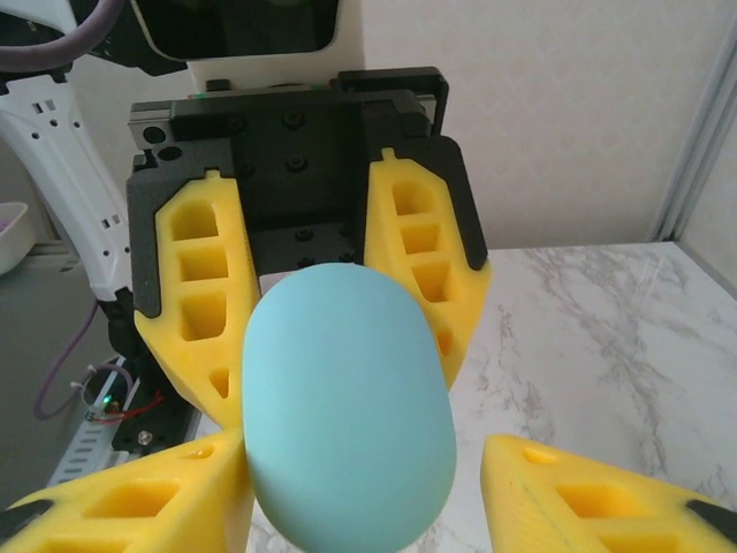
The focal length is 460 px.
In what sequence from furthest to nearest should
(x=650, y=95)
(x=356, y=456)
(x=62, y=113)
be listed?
(x=650, y=95), (x=62, y=113), (x=356, y=456)

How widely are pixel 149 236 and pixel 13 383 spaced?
0.594 metres

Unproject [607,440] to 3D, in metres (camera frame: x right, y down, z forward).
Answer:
(0.241, 0.163, 0.456)

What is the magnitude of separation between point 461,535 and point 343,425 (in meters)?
0.372

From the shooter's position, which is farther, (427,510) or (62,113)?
(62,113)

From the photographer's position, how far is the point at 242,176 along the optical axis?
0.459ft

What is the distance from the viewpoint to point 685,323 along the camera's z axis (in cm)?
59.3

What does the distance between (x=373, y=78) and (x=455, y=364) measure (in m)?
0.089

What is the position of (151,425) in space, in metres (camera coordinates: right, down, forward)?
(-0.229, 0.154, 0.477)

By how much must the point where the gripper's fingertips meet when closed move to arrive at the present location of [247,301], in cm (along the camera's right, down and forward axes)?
(-2.8, -3.1, 1.1)

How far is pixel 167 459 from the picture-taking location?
0.251ft

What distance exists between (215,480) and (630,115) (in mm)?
801

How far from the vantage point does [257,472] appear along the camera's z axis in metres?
0.081

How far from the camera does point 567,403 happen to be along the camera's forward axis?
0.495 meters

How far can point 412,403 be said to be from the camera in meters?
0.086

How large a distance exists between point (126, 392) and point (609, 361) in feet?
1.887

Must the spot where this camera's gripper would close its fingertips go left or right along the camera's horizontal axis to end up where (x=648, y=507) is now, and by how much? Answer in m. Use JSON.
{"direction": "right", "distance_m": 0.039}

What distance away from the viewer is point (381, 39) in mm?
605

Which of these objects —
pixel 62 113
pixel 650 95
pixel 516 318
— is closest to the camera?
pixel 62 113

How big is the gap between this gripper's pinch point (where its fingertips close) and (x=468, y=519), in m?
0.363

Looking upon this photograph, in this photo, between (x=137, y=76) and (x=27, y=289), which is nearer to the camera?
(x=137, y=76)

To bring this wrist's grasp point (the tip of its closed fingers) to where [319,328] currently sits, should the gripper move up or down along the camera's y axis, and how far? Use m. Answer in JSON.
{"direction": "up", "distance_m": 0.026}

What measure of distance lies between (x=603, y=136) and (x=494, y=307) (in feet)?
1.100

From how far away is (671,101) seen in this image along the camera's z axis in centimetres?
67.8

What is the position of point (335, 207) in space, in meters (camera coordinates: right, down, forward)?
(-0.011, -0.024, 0.154)

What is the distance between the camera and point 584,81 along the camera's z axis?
0.653 meters

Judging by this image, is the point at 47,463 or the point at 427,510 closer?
the point at 427,510
